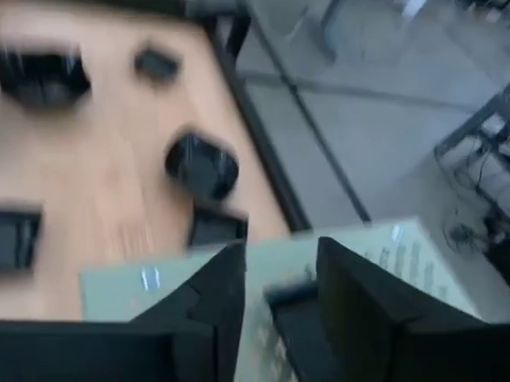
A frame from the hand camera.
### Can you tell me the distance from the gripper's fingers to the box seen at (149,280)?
about 3.1 inches

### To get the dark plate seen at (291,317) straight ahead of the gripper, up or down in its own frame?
down

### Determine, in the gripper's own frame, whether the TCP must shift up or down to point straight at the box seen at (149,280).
down

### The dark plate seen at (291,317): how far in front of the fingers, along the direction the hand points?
about 1.6 inches

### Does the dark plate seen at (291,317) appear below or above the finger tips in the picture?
below

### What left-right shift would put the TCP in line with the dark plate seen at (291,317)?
0.5 inches to the right

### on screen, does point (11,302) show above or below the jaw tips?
below

